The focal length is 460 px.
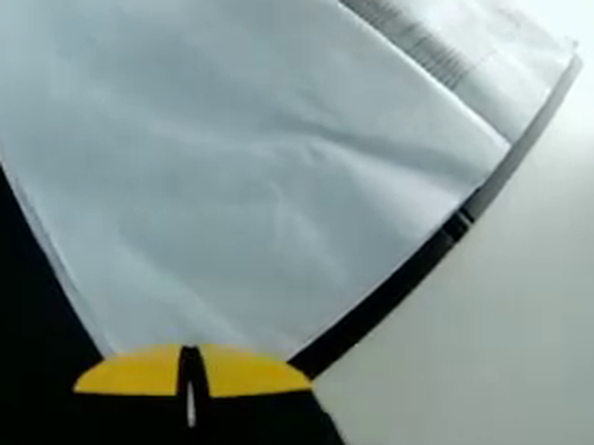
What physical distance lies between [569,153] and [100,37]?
26.3cm

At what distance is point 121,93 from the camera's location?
166 millimetres

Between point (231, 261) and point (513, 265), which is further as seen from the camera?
point (513, 265)

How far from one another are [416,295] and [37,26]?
0.204 meters

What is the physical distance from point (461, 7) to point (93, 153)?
248mm

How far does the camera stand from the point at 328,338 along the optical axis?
143 mm

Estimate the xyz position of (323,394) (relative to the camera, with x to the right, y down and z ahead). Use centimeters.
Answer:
(1.1, 5.4, 13.5)

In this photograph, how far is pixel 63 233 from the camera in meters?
0.133

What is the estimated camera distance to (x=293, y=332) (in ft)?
0.455

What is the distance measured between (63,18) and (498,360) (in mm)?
244

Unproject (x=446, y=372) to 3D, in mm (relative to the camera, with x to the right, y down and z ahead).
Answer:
(55, 54, 149)

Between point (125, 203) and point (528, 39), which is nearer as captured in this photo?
point (125, 203)

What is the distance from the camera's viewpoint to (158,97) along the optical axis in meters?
0.170

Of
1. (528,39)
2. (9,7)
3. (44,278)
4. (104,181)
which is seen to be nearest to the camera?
(44,278)

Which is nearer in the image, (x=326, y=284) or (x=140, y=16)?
(x=326, y=284)

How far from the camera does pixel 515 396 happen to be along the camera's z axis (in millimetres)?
150

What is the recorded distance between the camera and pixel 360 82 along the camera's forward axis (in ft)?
0.651

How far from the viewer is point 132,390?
0.087 m

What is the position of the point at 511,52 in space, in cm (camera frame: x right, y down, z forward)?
(14.1, -9.7, 25.0)

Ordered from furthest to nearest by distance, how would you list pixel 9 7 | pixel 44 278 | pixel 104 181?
pixel 9 7 > pixel 104 181 > pixel 44 278

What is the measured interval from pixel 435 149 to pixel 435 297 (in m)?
0.065

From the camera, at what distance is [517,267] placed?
18.0 centimetres

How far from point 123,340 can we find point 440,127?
0.156m
